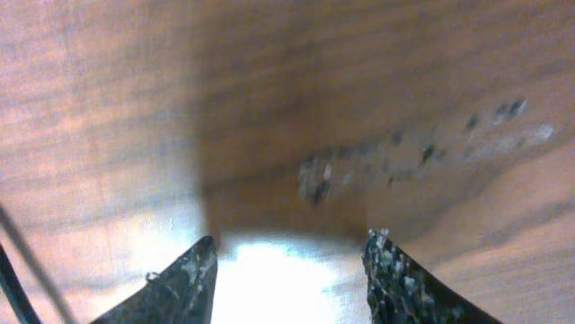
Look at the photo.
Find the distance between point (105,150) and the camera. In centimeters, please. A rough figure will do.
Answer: 10 centimetres.
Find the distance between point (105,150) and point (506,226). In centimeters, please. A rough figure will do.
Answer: 14 centimetres.
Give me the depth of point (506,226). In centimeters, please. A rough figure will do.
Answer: 10 centimetres.
